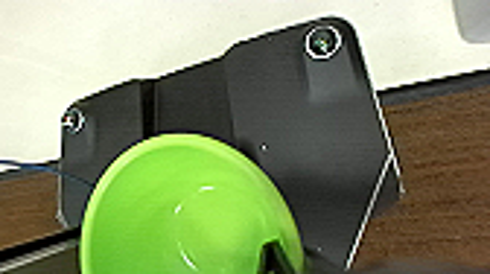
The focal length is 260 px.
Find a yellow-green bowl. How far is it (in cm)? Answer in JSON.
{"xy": [185, 214], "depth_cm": 17.3}
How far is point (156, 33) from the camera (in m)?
0.878
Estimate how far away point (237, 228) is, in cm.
16.4
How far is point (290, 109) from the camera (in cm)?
42.5
